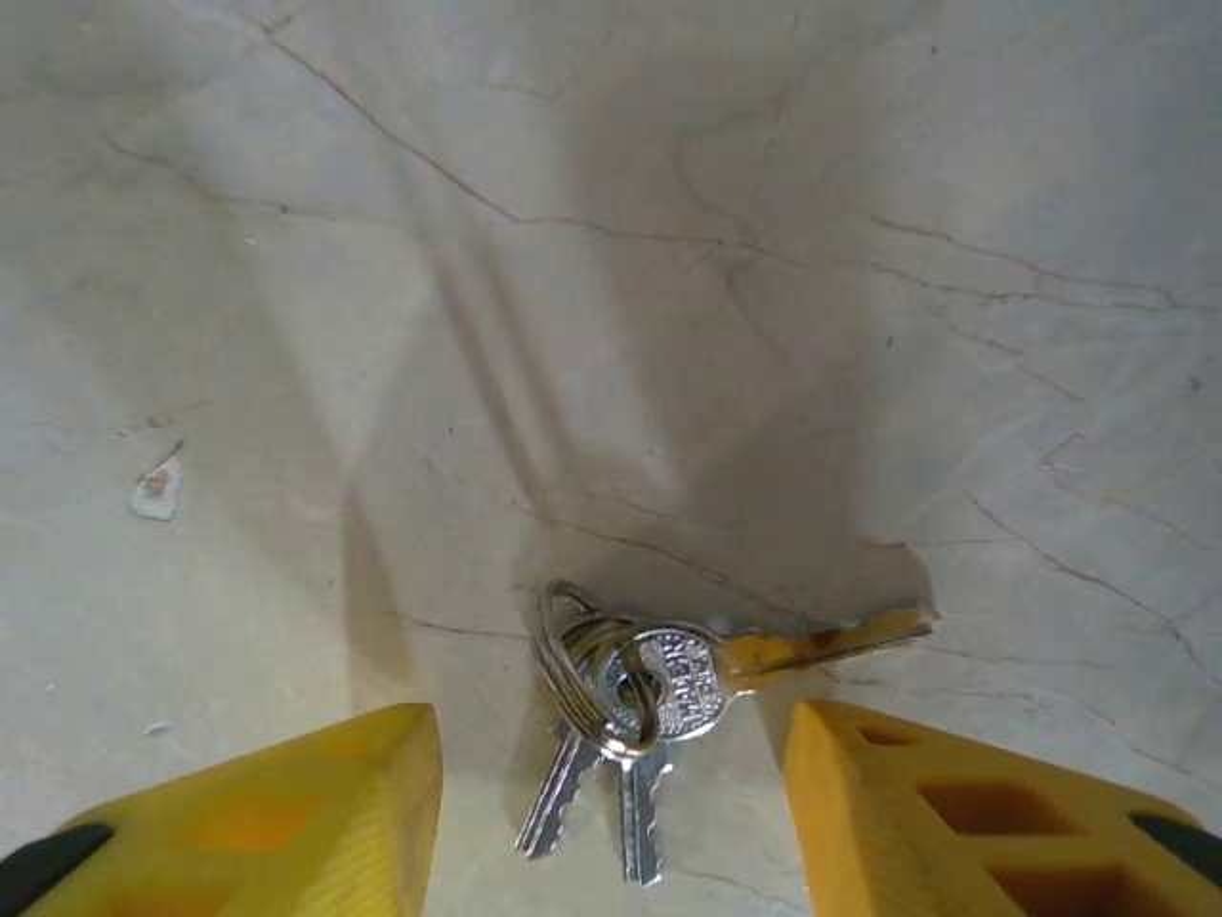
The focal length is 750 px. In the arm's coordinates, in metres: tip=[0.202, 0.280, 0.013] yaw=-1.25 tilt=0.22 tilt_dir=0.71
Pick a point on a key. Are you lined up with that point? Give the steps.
Key: pixel (613, 686)
Where the gripper would land: (614, 744)
Error right in the picture ~ 0.001 m
Error up in the picture ~ 0.009 m
Picture right, in the arm's axes = (cos(yaw), sin(yaw)) = (cos(-1.25), sin(-1.25)) = (0.315, -0.949)
Picture up, in the arm's axes = (-sin(yaw), cos(yaw)) = (0.949, 0.315)
Move = error right * picture right + error up * picture up = 0.001 * (0.315, -0.949) + 0.009 * (0.949, 0.315) = (0.009, 0.002) m
New position = tip + move = (0.202, 0.280) + (0.009, 0.002) = (0.211, 0.282) m
Distance to move = sqrt(0.009**2 + 0.002**2) = 0.009 m
Lined up (within 0.02 m)? 0.009 < 0.02, so yes
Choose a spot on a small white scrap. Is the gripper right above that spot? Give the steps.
Small white scrap: pixel (155, 493)
Where the gripper would land: (614, 744)
Error right in the picture ~ -0.055 m
Error up in the picture ~ 0.032 m
Picture right, in the arm's axes = (cos(yaw), sin(yaw)) = (cos(-1.25), sin(-1.25)) = (0.315, -0.949)
Picture up, in the arm's axes = (-sin(yaw), cos(yaw)) = (0.949, 0.315)
Move = error right * picture right + error up * picture up = -0.055 * (0.315, -0.949) + 0.032 * (0.949, 0.315) = (0.013, 0.062) m
New position = tip + move = (0.202, 0.280) + (0.013, 0.062) = (0.215, 0.342) m
Distance to move = sqrt(0.013**2 + 0.062**2) = 0.063 m
Lined up (within 0.02 m)? 0.063 >= 0.02, so no
